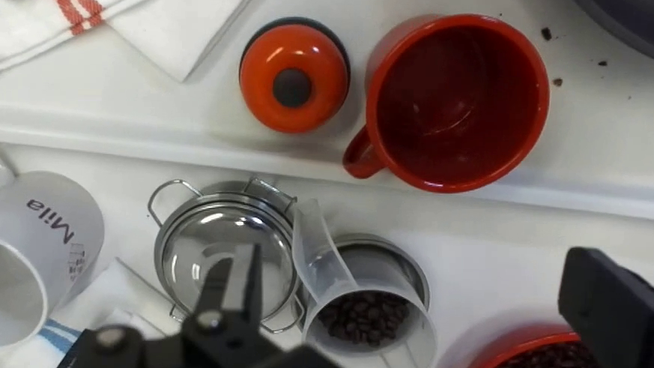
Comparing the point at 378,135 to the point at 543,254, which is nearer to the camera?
the point at 378,135

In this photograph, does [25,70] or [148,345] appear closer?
[148,345]

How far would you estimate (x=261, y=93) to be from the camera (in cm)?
32.6

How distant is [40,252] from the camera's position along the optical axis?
315mm

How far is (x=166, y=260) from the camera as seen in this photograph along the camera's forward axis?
1.202 feet

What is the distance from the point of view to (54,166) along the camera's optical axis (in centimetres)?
38.2

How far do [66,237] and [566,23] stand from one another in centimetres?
34.0

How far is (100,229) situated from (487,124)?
275 millimetres

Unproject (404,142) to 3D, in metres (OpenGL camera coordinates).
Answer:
(0.049, 0.026, -0.352)

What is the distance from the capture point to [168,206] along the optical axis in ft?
1.290

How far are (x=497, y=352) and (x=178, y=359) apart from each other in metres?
0.361

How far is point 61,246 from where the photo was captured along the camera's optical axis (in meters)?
0.335

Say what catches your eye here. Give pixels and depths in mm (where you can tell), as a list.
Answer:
- tray (125, 139): 353 mm
- loop handle (362, 155)
- red mug (459, 104): 363 mm

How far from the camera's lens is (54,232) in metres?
0.335

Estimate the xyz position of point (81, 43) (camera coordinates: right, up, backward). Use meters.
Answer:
(-0.158, 0.090, -0.351)

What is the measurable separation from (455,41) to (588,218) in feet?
0.532

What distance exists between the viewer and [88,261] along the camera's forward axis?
37.6cm

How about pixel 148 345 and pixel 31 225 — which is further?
pixel 31 225
